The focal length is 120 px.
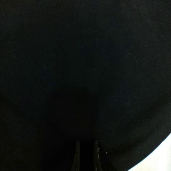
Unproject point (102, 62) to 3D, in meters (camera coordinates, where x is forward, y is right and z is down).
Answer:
(0.106, 0.015, -0.020)

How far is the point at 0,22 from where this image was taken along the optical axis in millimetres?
99

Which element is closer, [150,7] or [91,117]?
[91,117]

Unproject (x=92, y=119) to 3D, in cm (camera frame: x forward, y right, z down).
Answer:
(9.9, 0.6, 2.8)

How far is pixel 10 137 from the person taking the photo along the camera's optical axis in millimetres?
88

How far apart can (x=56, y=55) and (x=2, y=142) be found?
0.10 m

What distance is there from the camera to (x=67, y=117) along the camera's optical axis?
9.7 centimetres

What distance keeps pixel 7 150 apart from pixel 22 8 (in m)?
0.15

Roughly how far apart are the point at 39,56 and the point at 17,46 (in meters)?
0.03

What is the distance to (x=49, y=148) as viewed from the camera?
9.2 cm

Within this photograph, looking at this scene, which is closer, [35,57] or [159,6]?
[35,57]

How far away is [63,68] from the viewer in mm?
102

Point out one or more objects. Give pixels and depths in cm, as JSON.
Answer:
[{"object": "cloth", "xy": [87, 71], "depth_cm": 10.4}]

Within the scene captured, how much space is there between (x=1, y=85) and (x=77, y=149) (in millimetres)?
85

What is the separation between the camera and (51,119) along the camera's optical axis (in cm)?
9.5

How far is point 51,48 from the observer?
0.336 ft

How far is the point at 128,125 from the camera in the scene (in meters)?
0.10
